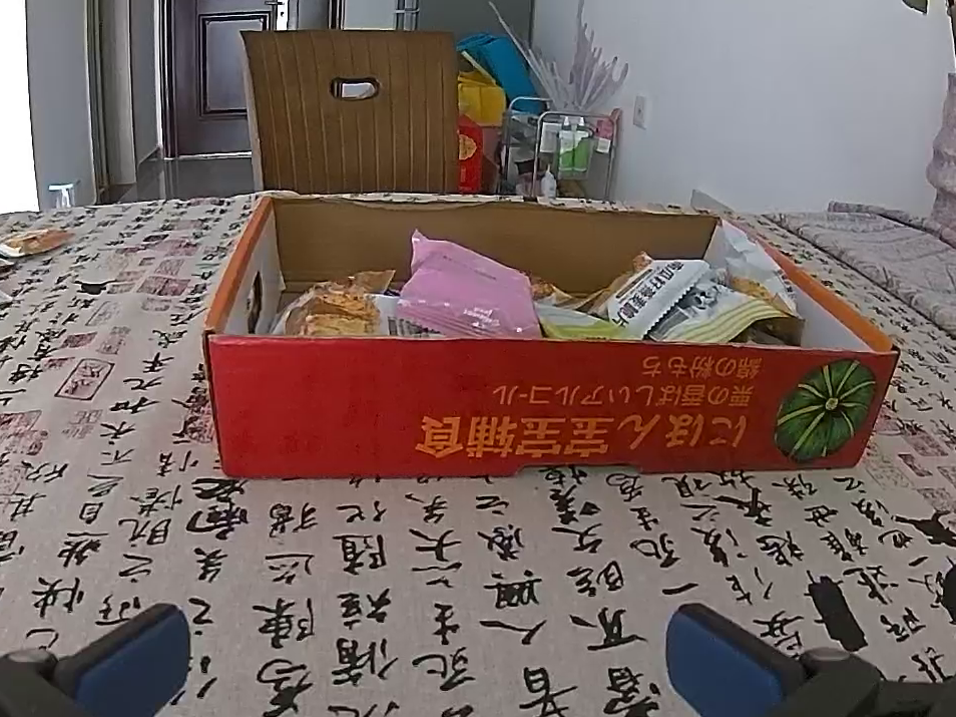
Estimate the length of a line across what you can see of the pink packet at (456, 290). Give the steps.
True span ≈ 6.5 cm
Opposite edges: (410, 277), (536, 313)
Span in pixels = sqrt((536 - 410)^2 + (313 - 277)^2) = 131 px
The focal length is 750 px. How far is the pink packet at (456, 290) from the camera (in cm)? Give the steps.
Distance = focal length * true span / span in pixels = 750 * 6.5 / 131 = 37.2 cm
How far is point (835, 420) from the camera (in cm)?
33.5
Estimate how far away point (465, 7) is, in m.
2.797
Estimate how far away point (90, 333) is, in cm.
44.8
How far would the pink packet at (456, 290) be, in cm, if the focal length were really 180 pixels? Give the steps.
Distance = focal length * true span / span in pixels = 180 * 6.5 / 131 = 8.9 cm
